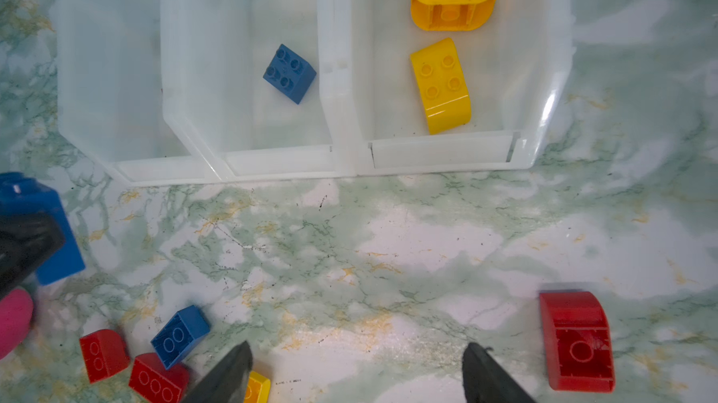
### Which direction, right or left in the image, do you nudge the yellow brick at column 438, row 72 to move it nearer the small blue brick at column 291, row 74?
Left.

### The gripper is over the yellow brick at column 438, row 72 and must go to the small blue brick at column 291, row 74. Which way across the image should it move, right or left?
Left.

